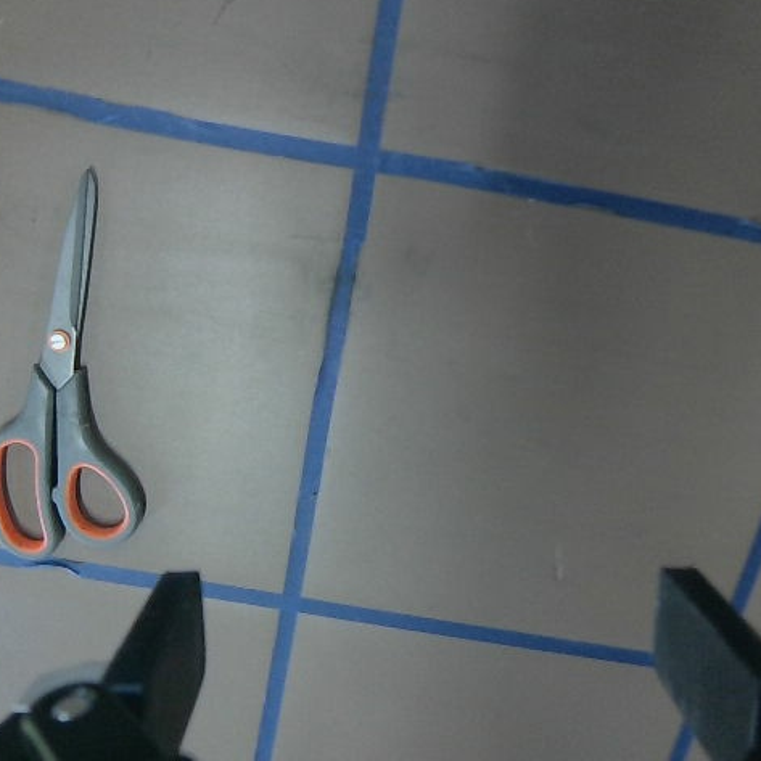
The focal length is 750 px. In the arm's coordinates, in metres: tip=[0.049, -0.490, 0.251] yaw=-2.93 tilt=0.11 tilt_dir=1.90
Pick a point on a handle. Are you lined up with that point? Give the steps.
Handle: at (81, 448)
Where the gripper would land: (400, 299)
Error right in the picture ≈ -0.179 m
Error up in the picture ≈ -0.082 m
Picture right, in the arm's axes = (cos(yaw), sin(yaw)) = (cos(-2.93), sin(-2.93)) = (-0.978, -0.210)
Picture up, in the arm's axes = (-sin(yaw), cos(yaw)) = (0.210, -0.978)
Move = error right × picture right + error up × picture up = -0.179 × (-0.978, -0.210) + (-0.082) × (0.210, -0.978) = (0.158, 0.118) m
Target = tip + move = (0.049, -0.490) + (0.158, 0.118) = (0.207, -0.372) m
Length of the move = √(0.158² + 0.118²) = 0.197 m
Lined up (within 0.02 m)? 0.197 ≥ 0.02, so no
